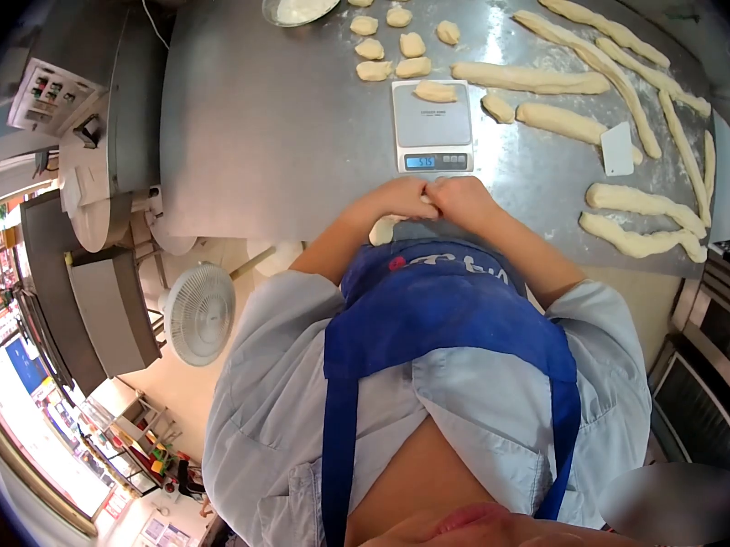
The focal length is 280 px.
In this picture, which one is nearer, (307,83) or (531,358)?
(531,358)

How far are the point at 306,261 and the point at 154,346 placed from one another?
149.9 centimetres

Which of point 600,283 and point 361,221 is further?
point 361,221

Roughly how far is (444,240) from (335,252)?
7.30 inches

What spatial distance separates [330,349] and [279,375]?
0.063 m

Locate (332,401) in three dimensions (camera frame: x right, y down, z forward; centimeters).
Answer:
(-2.4, 9.3, 19.0)

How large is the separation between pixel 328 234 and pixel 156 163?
65.5 centimetres

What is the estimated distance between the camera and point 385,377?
20.5 cm

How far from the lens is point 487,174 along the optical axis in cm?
50.4

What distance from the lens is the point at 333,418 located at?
0.587ft

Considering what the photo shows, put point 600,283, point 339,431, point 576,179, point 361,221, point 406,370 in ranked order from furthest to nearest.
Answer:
1. point 576,179
2. point 361,221
3. point 600,283
4. point 406,370
5. point 339,431

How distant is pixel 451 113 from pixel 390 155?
0.490 ft

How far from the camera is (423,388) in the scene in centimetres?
19.0

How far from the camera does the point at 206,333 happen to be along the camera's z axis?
77.4cm

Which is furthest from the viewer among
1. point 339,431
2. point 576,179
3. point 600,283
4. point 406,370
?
point 576,179

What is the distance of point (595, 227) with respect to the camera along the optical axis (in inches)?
18.32

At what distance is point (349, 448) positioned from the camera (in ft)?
0.549

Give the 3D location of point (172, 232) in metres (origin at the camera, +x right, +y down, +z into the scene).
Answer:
(-0.583, -0.121, 0.703)

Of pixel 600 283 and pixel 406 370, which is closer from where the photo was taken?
pixel 406 370

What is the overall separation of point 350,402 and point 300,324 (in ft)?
0.539

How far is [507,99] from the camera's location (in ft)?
1.427

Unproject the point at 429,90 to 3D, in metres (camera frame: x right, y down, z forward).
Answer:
(0.114, -0.325, 0.414)

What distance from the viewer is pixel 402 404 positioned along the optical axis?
0.190m
